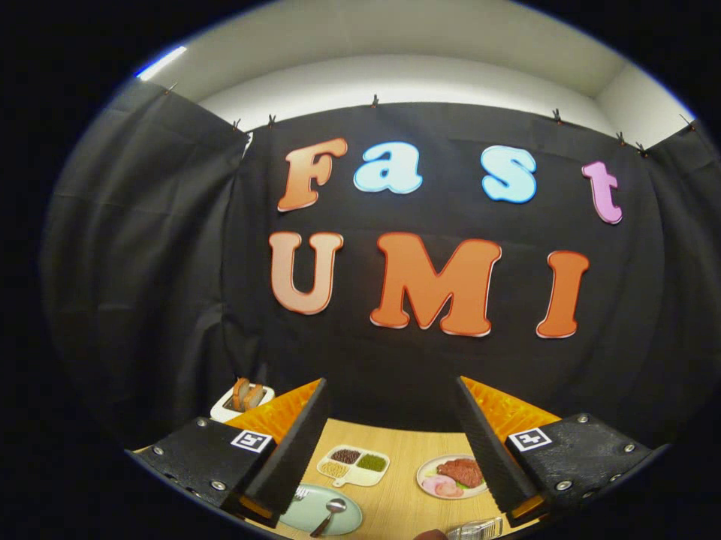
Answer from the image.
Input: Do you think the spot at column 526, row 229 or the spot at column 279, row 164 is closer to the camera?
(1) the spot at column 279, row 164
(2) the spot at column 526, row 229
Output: (2)
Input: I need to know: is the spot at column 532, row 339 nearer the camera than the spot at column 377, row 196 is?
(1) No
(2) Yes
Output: (2)
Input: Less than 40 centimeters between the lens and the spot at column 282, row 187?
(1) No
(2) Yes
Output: (1)
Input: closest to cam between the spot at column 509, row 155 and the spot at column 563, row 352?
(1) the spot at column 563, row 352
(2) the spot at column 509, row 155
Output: (1)
